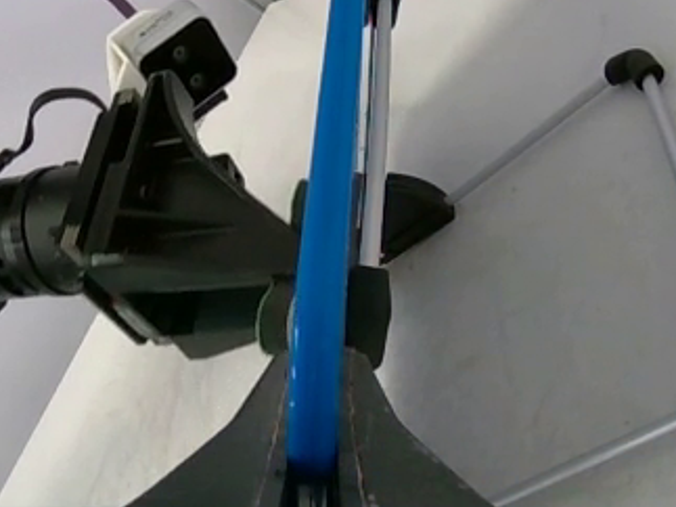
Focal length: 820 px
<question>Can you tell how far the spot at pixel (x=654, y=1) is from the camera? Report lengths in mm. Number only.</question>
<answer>326</answer>
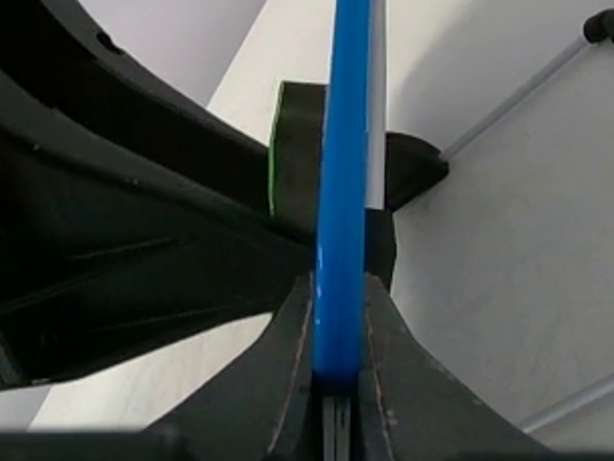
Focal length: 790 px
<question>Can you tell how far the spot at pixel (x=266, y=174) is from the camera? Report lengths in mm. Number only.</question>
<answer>224</answer>
